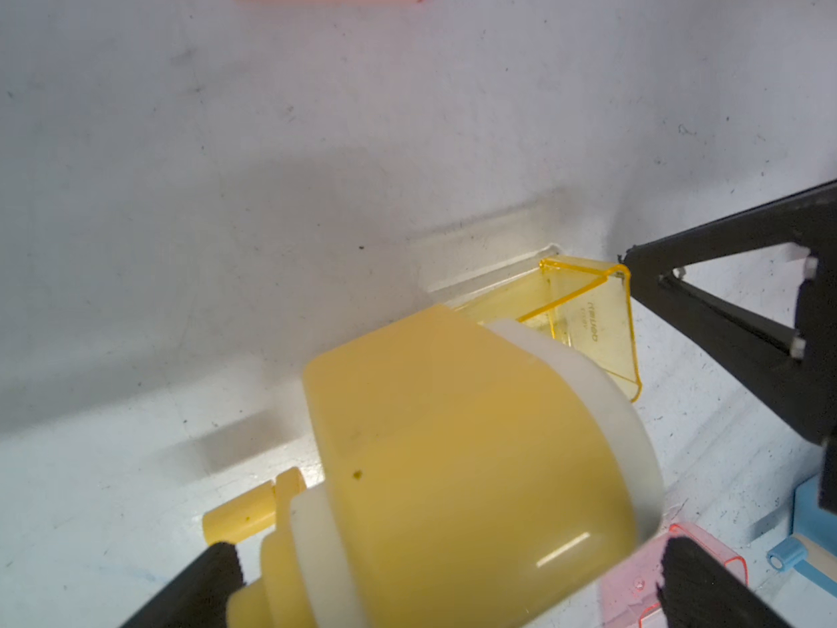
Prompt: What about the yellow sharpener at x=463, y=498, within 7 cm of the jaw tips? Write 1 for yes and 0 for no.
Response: 1

